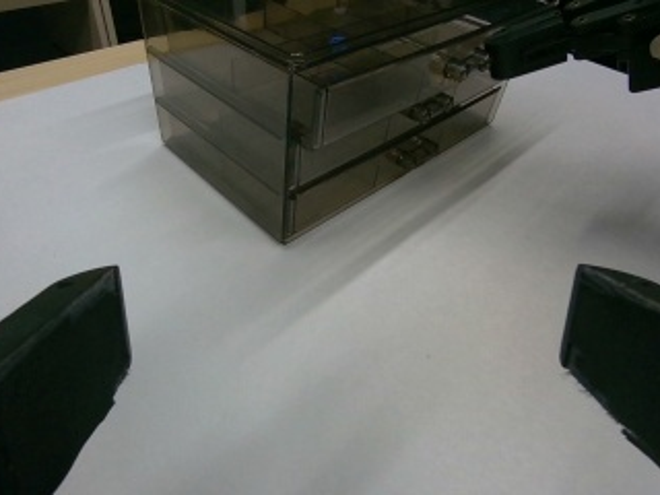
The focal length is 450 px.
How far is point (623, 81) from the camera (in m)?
0.480
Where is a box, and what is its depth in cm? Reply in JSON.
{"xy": [320, 93], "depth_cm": 20.2}
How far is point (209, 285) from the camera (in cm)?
23.8
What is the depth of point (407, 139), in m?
0.290
